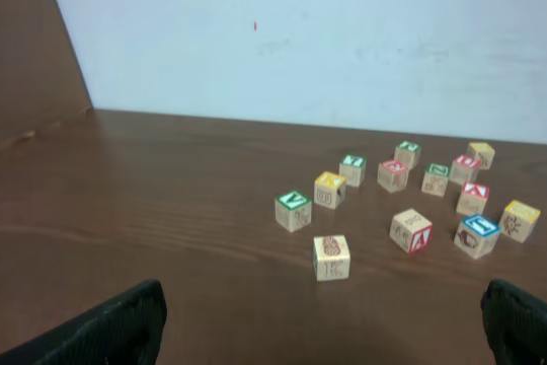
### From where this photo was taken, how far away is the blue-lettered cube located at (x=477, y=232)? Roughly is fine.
33 cm

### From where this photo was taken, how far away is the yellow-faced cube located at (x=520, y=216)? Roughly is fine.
36 cm

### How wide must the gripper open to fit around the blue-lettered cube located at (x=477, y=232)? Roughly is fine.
4 cm

